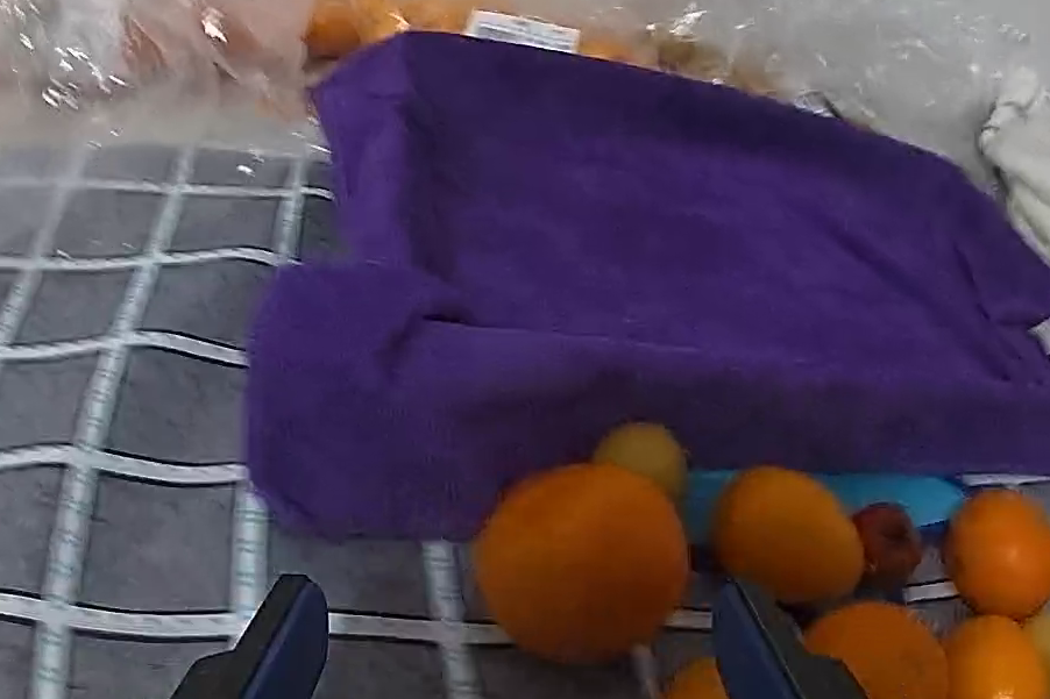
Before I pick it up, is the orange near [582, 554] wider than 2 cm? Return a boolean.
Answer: true
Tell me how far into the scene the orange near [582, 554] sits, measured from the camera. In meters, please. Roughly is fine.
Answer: 0.13
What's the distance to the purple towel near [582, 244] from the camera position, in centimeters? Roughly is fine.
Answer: 25
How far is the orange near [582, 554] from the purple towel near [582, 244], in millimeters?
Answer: 146
